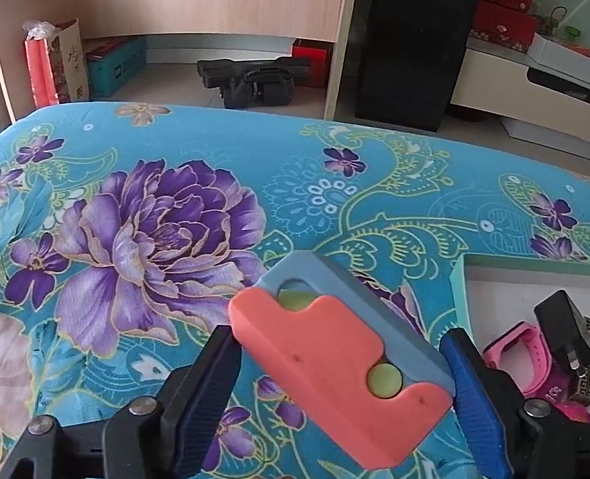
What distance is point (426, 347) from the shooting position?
103 millimetres

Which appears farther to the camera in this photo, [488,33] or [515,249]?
[488,33]

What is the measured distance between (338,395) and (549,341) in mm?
200

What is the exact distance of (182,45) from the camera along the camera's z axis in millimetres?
1487

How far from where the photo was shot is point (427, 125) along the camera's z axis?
1275mm

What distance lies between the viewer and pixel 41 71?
1013 mm

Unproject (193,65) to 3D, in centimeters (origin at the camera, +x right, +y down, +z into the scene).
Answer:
(-47.4, -77.6, 152.9)

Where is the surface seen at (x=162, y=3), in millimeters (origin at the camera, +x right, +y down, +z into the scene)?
(-541, -904, 1187)

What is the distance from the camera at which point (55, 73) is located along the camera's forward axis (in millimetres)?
1026

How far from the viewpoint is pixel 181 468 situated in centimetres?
6.7

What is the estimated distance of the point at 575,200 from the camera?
14.41 inches

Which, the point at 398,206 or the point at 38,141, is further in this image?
the point at 38,141

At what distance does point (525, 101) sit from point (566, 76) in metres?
0.222

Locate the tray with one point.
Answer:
(470, 279)

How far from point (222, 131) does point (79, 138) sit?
17.9cm

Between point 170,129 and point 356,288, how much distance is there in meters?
0.361

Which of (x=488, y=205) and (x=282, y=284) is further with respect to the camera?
(x=488, y=205)

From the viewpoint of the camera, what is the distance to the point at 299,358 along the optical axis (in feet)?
0.334
